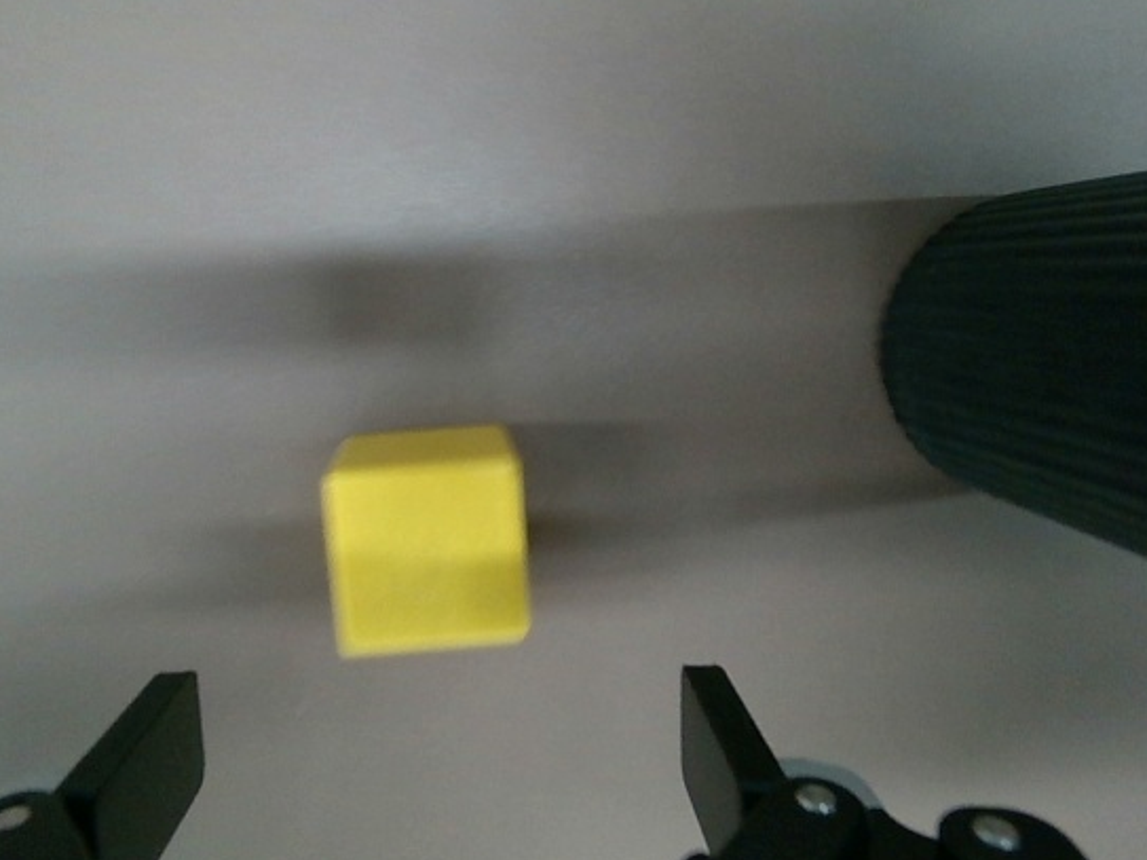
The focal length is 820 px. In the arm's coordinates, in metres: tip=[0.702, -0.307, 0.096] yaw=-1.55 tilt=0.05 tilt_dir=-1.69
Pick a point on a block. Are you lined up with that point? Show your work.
Block: at (427, 539)
Spot straight below the gripper: (442, 589)
Gap right in the image ≈ -0.004 m
Gap up in the image ≈ 0.013 m
Image right, in the arm's axes = (cos(yaw), sin(yaw)) = (cos(-1.55), sin(-1.55)) = (0.021, -1.000)
Image up, in the arm's axes = (-sin(yaw), cos(yaw)) = (1.000, 0.021)
Move = gap right × image right + gap up × image up = -0.004 × (0.021, -1.000) + 0.013 × (1.000, 0.021) = (0.013, 0.004) m
Goal = tip + move = (0.702, -0.307) + (0.013, 0.004) = (0.715, -0.303) m
Distance to move = √(0.013² + 0.004²) = 0.014 m
Lined up (within 0.02 m)? 0.014 < 0.02, so yes
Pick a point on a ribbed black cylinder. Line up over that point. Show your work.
Ribbed black cylinder: at (1050, 362)
Spot straight below the gripper: (442, 589)
Gap right in the image ≈ 0.145 m
Gap up in the image ≈ 0.059 m
Image right, in the arm's axes = (cos(yaw), sin(yaw)) = (cos(-1.55), sin(-1.55)) = (0.021, -1.000)
Image up, in the arm's axes = (-sin(yaw), cos(yaw)) = (1.000, 0.021)
Move = gap right × image right + gap up × image up = 0.145 × (0.021, -1.000) + 0.059 × (1.000, 0.021) = (0.062, -0.144) m
Goal = tip + move = (0.702, -0.307) + (0.062, -0.144) = (0.764, -0.451) m
Distance to move = √(0.062² + (-0.144)²) = 0.157 m
Lined up already (within 0.02 m)? 0.157 ≥ 0.02, so no
